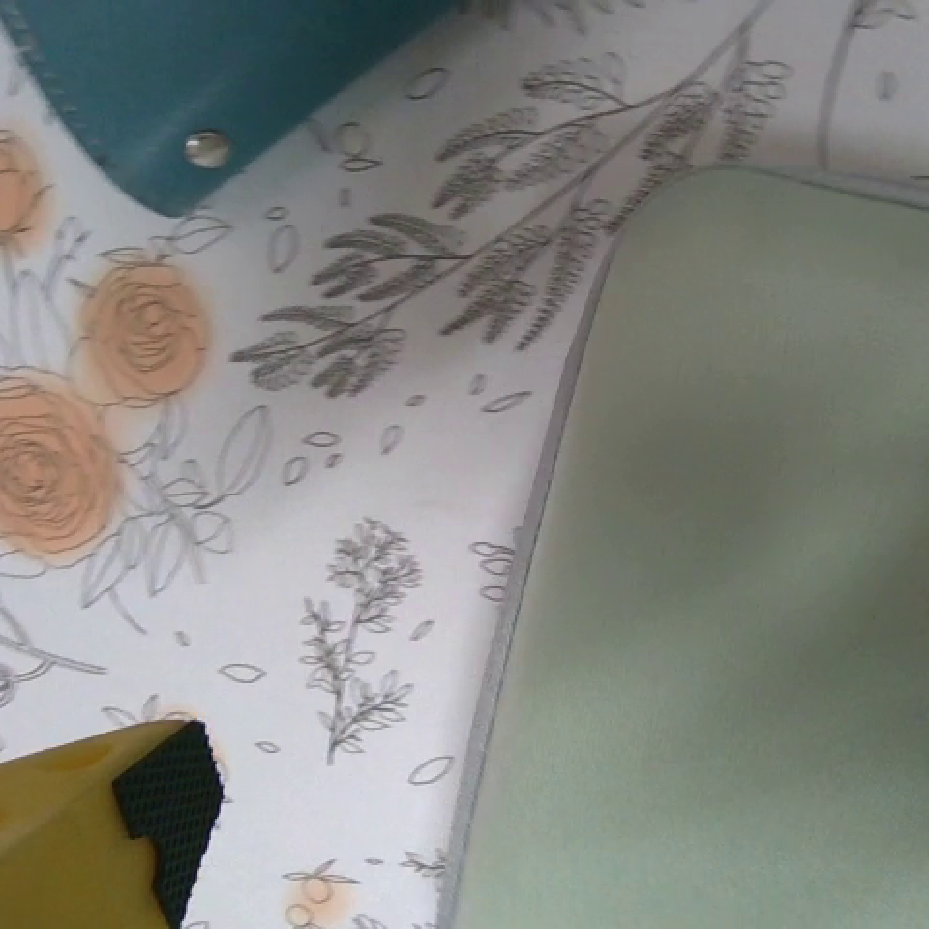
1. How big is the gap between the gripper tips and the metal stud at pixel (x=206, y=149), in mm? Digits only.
110
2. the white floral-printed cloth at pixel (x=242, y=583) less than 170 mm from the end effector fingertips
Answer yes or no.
Yes.
